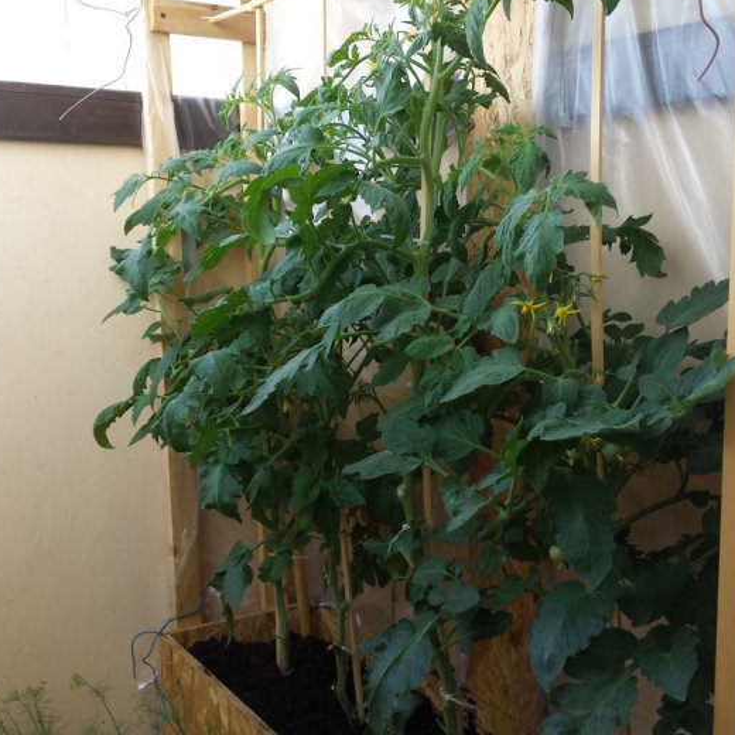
### Estimate depth: the wooden plank at x=175, y=464.
a. 356 centimetres
b. 197 centimetres
a.

### Let me know the depth of the black cable at x=157, y=638.
a. 702 centimetres
b. 362 centimetres
c. 186 centimetres
d. 1363 centimetres
b.

### How far do you reckon the wooden plank at x=175, y=464 is from the thin wire at x=127, y=44?
a. 493 centimetres
b. 291 centimetres
c. 171 centimetres
d. 101 centimetres
d.

